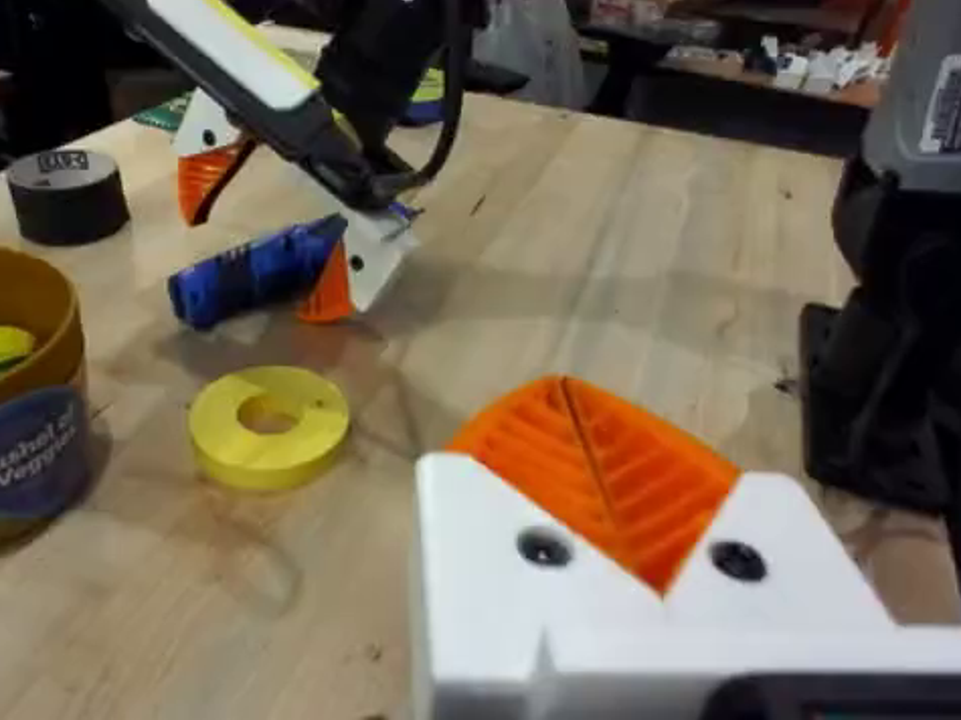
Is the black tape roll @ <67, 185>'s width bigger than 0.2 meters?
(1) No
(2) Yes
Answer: 1
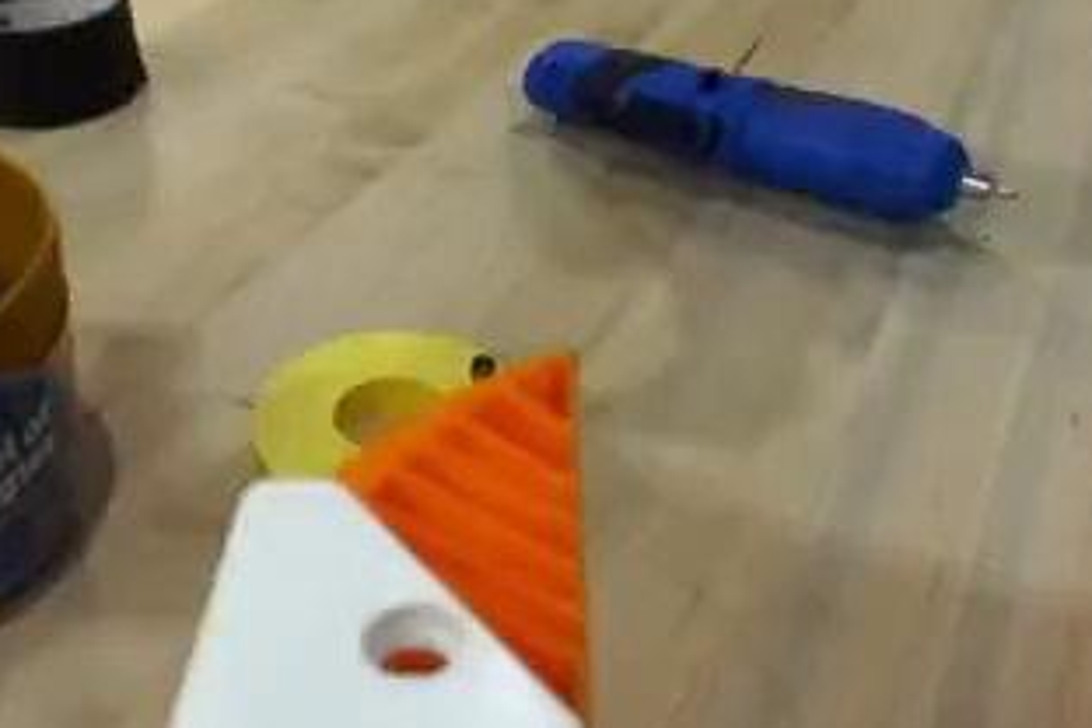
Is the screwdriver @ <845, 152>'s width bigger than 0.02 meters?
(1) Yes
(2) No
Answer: 1
